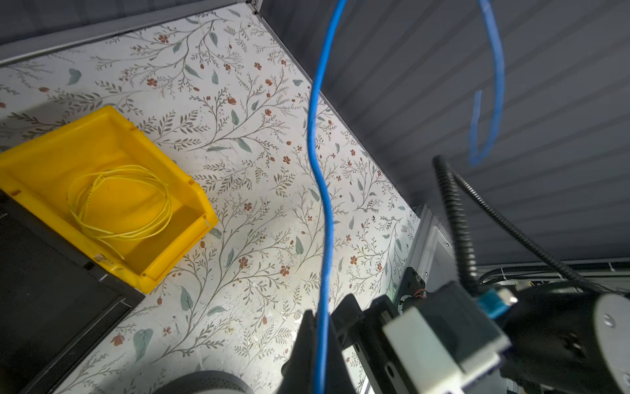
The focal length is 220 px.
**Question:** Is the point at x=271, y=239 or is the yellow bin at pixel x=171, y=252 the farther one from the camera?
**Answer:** Farther: the point at x=271, y=239

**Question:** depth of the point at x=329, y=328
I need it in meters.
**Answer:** Approximately 0.08 meters.

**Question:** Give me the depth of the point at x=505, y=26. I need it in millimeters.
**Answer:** The point at x=505, y=26 sits about 376 millimeters away.

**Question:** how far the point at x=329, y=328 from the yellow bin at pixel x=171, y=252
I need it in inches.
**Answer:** Around 11 inches.

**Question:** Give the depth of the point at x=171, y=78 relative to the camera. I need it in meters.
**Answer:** The point at x=171, y=78 sits about 0.39 meters away.

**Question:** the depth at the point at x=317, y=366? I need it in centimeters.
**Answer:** 7 centimeters from the camera.

